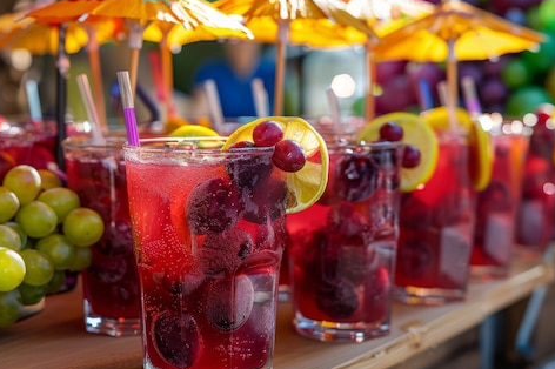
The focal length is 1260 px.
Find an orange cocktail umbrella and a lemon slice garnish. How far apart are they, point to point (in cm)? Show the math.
Orange cocktail umbrella: pixel (135, 6), depth ≈ 71.3 cm
Lemon slice garnish: pixel (313, 154), depth ≈ 64.8 cm
Gap in the image plane ≈ 12.8 cm
Depth gap = 71.3 - 64.8 = 6.5 cm
Distance = √(gap in the image plane² + depth gap²) = √(12.8² + 6.5²) = 14.4 cm
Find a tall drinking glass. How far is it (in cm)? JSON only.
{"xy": [116, 237], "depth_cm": 71.6}
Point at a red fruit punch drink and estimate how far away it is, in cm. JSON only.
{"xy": [348, 246], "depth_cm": 71.5}
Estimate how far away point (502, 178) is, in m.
0.926
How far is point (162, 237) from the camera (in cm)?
62.3
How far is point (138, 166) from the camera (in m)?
0.634
